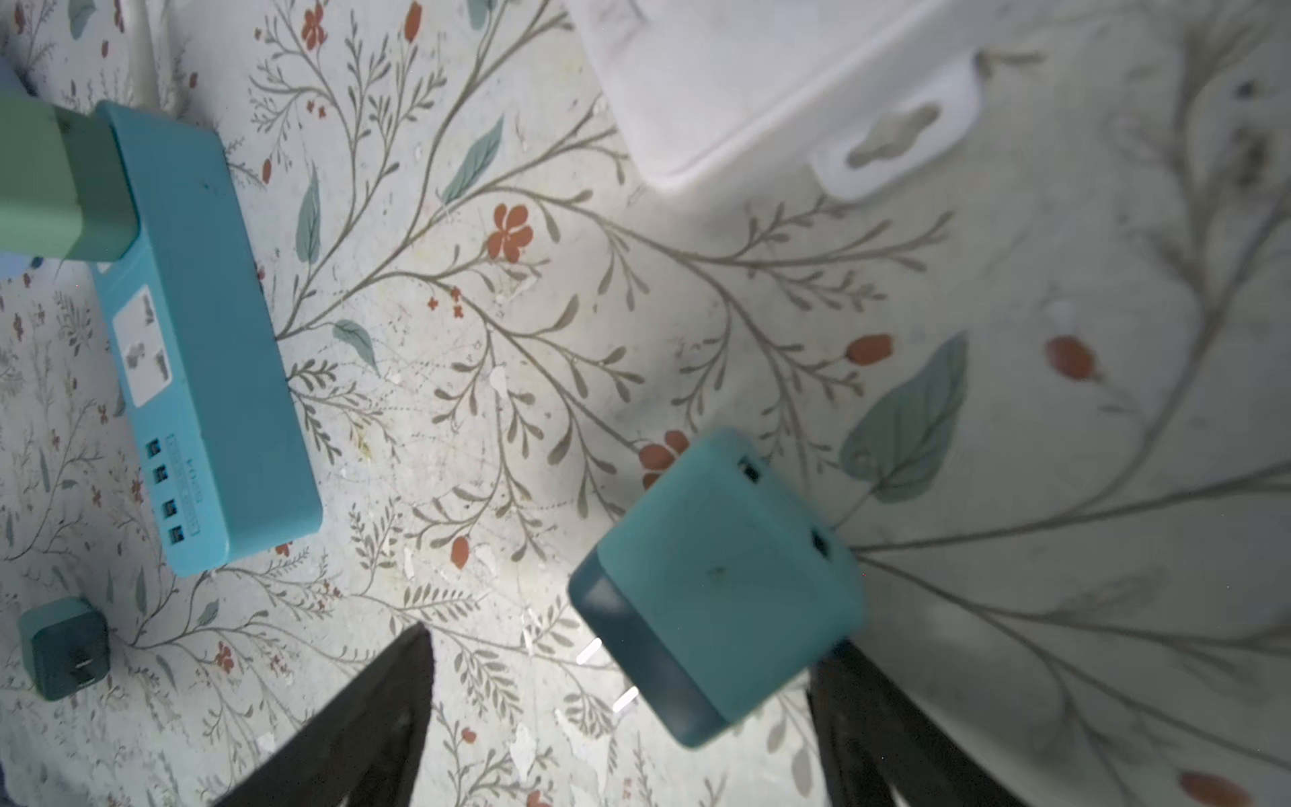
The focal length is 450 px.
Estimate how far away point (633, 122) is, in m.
0.078
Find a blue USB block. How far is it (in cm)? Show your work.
Position in the image: (195, 348)
Edges: (126, 108), (249, 553)
Span in the image = sqrt((249 - 126)**2 + (553 - 108)**2) = 462 px
Actual span ~ 15.3 cm
Distance = focal length * actual span / span in the image = 450 * 15.3 / 462 = 14.9 cm
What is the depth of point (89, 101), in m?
0.229
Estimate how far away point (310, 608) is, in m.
0.187
